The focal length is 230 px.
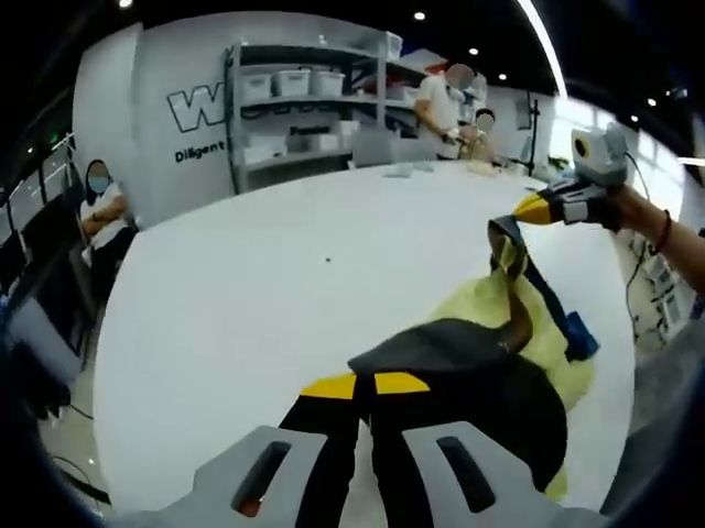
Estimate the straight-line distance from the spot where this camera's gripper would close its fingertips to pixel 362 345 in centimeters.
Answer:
14.3

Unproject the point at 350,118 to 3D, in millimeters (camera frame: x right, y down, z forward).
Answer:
(-78, -1848, 2567)

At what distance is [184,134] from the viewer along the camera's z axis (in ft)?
5.012

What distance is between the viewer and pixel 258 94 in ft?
4.633

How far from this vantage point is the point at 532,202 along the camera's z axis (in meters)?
0.214

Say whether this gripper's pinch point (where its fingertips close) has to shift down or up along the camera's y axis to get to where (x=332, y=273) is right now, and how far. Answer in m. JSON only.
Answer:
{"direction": "up", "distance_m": 0.034}

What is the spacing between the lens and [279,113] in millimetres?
2067

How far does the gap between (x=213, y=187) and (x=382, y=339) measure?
2.438m

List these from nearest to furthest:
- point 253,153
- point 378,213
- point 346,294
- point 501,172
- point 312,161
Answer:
point 346,294
point 378,213
point 501,172
point 253,153
point 312,161

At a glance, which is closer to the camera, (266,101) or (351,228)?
(351,228)

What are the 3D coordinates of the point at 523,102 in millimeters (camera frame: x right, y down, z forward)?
(1418, -1367, 1239)

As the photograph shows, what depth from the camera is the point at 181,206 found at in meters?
1.806

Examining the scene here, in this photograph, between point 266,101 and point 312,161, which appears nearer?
point 266,101

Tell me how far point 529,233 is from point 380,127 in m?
2.227

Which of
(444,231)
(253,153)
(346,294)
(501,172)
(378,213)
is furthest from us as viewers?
(253,153)

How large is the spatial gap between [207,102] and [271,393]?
8.345 ft

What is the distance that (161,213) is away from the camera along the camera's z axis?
167.0cm

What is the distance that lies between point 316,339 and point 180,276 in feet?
1.054

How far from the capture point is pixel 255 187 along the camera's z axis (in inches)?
84.33

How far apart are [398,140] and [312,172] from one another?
4.827ft

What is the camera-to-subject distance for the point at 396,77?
8.186ft

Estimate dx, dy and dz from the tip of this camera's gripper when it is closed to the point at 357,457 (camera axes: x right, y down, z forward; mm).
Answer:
(3, 119, 28)

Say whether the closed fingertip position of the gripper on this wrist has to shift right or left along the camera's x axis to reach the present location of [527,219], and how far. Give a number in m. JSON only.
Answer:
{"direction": "right", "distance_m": 0.202}

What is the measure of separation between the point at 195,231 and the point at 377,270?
0.512 m

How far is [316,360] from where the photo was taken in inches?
9.55

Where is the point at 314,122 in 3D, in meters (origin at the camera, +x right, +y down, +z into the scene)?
(-0.503, -1.670, 2.382)

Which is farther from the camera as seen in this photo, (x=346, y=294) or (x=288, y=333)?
(x=346, y=294)
